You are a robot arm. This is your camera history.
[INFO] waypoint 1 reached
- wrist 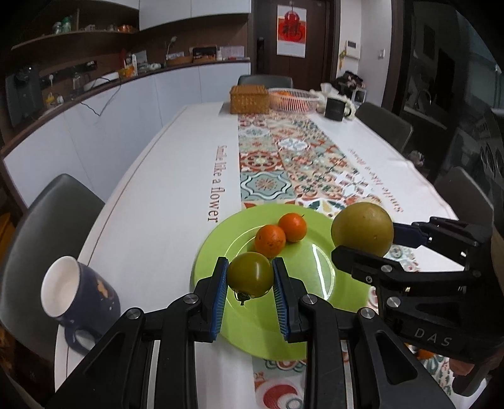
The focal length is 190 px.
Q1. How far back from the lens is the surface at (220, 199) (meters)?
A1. 0.344 metres

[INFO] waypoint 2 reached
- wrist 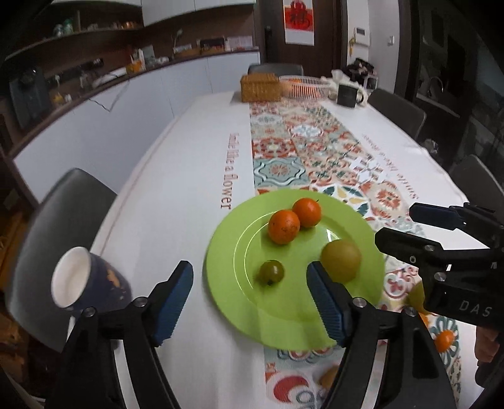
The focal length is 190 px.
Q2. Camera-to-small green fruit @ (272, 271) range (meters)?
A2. 0.197 metres

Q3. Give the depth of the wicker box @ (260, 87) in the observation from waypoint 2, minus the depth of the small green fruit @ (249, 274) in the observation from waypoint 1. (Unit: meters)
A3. 0.542 metres

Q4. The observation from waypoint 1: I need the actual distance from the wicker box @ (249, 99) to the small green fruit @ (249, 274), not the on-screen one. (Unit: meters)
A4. 0.754 metres

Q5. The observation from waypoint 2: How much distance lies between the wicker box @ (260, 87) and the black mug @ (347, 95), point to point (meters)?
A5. 0.364 metres

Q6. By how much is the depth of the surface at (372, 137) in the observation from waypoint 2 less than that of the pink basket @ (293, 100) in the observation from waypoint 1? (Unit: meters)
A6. 0.237 metres

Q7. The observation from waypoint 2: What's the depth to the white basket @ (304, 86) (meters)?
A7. 0.653 metres

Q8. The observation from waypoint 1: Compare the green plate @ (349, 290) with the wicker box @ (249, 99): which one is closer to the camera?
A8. the green plate

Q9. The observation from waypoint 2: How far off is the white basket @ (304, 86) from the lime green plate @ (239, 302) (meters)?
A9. 0.808 metres

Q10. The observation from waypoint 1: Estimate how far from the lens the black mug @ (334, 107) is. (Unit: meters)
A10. 0.681 metres

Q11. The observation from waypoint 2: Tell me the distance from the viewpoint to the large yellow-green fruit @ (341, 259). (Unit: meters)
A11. 0.178 metres

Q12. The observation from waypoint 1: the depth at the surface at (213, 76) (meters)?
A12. 1.404 metres

